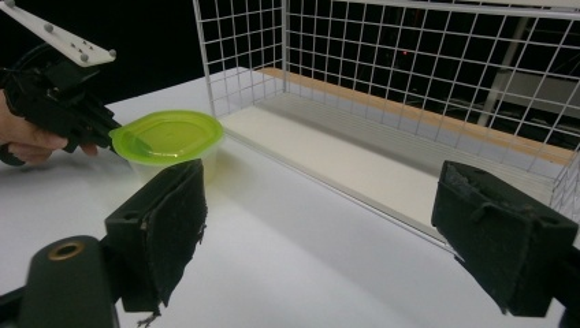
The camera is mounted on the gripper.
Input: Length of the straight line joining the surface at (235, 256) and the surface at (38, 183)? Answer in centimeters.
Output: 25.7
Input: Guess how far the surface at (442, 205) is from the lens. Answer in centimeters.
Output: 9.2
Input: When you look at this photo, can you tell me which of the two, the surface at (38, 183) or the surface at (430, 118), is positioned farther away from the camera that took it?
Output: surface at (430, 118)
